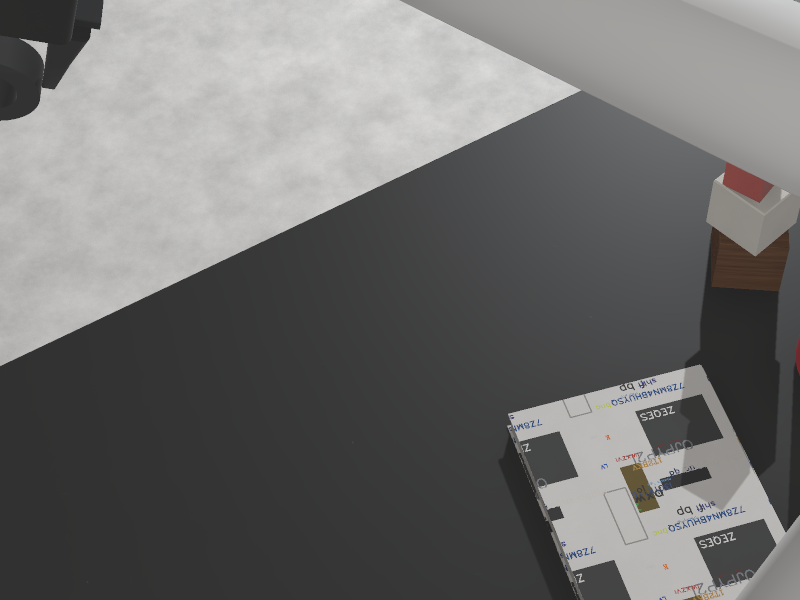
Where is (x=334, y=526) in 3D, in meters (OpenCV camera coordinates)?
(-0.039, 0.133, 1.014)

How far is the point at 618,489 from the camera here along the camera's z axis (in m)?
1.01

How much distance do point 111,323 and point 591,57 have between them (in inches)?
28.51

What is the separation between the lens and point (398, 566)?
3.270 feet

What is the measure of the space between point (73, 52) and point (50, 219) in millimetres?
1353

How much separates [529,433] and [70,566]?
0.28m

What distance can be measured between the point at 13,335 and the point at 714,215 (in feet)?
3.85

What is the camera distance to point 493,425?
105.6 cm

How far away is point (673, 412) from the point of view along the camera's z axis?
104.3 cm

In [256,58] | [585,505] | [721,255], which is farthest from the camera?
[256,58]

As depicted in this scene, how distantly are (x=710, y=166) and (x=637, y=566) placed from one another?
1.081ft

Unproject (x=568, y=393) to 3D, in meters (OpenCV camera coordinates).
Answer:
(0.105, 0.058, 1.070)

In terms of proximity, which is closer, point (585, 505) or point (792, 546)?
point (792, 546)

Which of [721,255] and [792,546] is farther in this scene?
[721,255]

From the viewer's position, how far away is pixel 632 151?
1.20 m

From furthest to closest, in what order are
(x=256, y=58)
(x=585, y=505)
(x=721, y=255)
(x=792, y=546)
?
(x=256, y=58)
(x=721, y=255)
(x=585, y=505)
(x=792, y=546)

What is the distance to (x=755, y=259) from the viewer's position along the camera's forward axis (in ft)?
3.59

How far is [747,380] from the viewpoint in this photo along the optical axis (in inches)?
42.27

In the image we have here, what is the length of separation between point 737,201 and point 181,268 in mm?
1156

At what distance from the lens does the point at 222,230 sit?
2.15m

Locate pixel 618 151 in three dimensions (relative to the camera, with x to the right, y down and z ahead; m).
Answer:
(0.152, -0.103, 1.196)

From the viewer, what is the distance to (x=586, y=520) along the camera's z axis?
997mm
